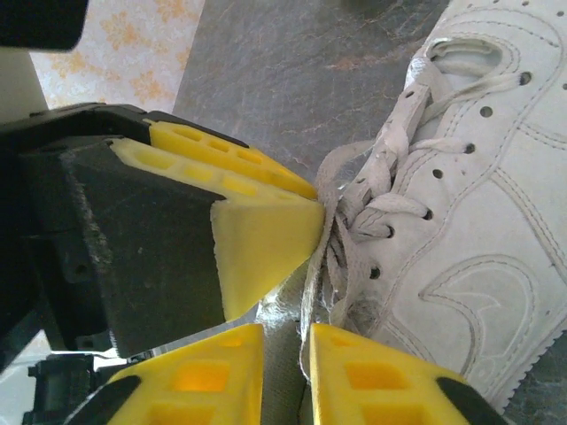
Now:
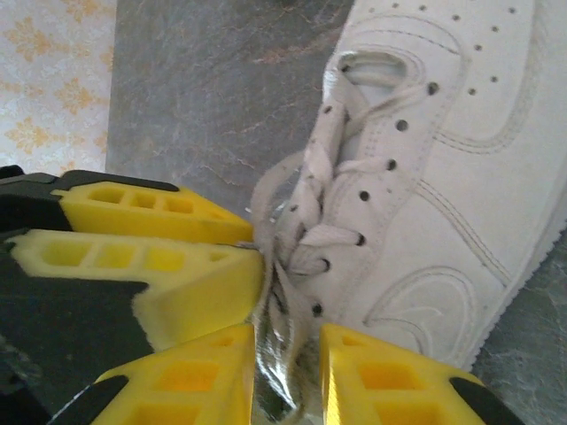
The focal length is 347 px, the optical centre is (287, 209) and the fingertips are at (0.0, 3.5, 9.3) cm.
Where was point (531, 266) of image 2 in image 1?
out of view
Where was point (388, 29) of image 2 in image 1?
[487, 20]
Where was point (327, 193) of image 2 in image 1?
[401, 165]
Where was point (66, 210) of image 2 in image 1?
[153, 135]
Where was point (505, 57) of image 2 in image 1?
out of view
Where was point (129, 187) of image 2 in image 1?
[207, 134]
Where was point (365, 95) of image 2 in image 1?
[451, 82]
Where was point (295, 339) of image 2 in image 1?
[350, 294]
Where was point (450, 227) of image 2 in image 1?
[522, 219]
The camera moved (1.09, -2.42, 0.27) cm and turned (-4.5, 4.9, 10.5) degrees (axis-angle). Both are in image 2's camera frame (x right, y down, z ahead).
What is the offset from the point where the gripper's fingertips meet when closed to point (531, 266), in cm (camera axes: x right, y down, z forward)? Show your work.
Same point in image 1: out of view, so can't triangulate
Estimated depth ~ 12.3 cm
Right of the camera ~ 8.8 cm
Down from the camera ~ 2.1 cm
Offset = (right, down, depth) - fingertips = (8.8, 2.1, 12.3) - (0.0, 3.5, 9.3) = (8.8, -1.4, 3.0) cm
Between the fingers? no
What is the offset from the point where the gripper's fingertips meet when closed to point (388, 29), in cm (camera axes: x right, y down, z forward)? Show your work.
Same point in image 1: (487, 20)
Lens distortion: small
Without the rotation = (487, 20) rotated by (4.5, -4.9, -10.5) degrees = (418, -40)
Disparity in y = -40 - 29 = -69 px
Pixels from centre = -40 - 209 = -249 px
Depth = (focal length * move down - pixels from centre * move ahead) / disparity = (347 * (-2.42) - (-249) * 0.27) / (-69) = (-839.74 - (-67.23)) / (-69) = -772.51 / (-69) = 11.2 cm
Right of the camera = (x - centre x) * depth / focal length = (388 - 287) * 11.2 / 347 = 3.3 cm
Down from the camera = (y - centre y) * depth / focal length = (29 - 209) * 11.2 / 347 = -5.8 cm
Offset = (right, down, depth) - fingertips = (3.3, -5.8, 11.2) - (0.0, 3.5, 9.3) = (3.3, -9.3, 1.9) cm
Between the fingers? no
